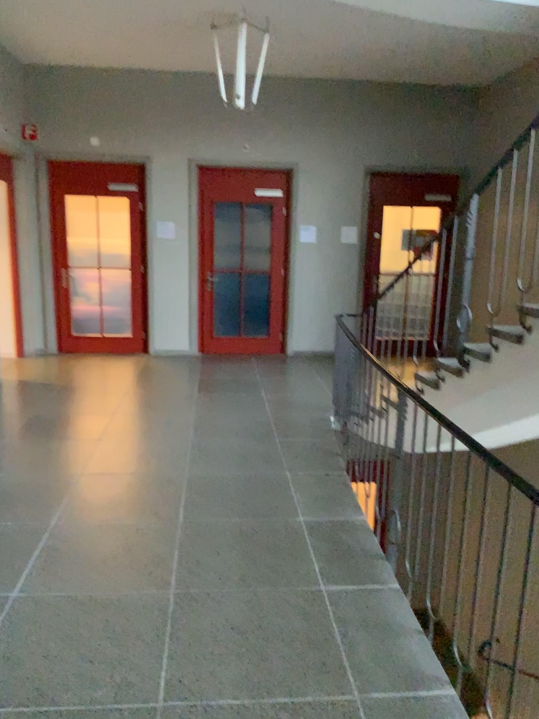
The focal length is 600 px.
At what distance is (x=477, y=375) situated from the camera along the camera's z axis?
12.0 feet

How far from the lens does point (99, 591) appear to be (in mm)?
2668

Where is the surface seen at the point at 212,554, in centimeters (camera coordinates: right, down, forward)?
(-28, 97, 300)

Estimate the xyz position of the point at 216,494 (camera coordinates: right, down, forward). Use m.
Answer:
(-0.32, 0.82, 3.66)

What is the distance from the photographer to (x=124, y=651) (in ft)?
7.55

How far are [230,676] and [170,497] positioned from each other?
1.51 metres

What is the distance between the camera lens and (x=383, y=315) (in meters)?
4.72

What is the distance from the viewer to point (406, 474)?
2.75m

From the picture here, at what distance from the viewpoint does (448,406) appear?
394 cm

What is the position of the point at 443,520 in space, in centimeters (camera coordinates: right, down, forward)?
(66, 61, 231)

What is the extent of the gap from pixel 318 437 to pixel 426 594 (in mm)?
2318

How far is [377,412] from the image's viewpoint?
3233 mm

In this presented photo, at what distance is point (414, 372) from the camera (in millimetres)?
4022

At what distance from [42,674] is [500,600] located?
62.9 inches

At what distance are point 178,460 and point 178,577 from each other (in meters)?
1.40

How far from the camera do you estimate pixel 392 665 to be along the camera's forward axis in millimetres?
2279

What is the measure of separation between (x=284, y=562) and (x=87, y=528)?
1.07 m

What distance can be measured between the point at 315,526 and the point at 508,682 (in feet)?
5.23
